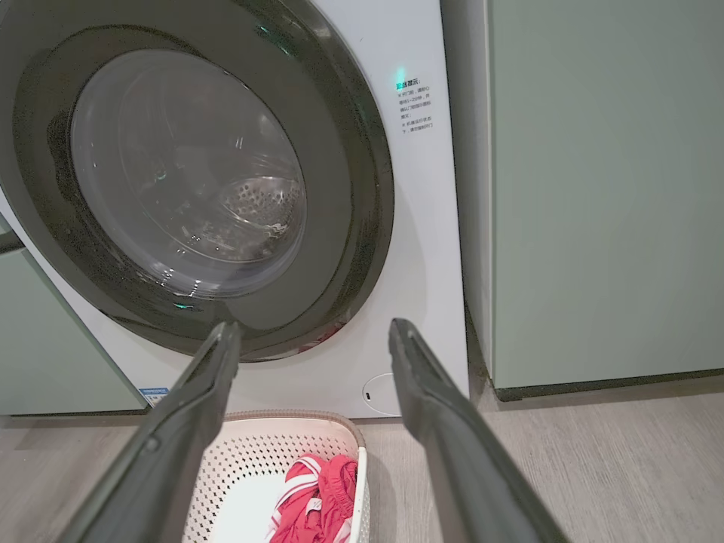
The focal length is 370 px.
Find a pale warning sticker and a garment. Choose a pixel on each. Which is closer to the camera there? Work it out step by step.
Pale warning sticker: at (413, 91), depth: about 34.7 cm
Garment: at (316, 504), depth: about 49.4 cm
Compare the depths: 34.7 < 49.4
Closer to the camera: pale warning sticker
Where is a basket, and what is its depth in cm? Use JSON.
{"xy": [262, 440], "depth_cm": 59.0}
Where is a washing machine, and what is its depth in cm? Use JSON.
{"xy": [202, 140], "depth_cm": 43.4}
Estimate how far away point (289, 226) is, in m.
0.480
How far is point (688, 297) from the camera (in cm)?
43.6
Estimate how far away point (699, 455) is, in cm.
48.3
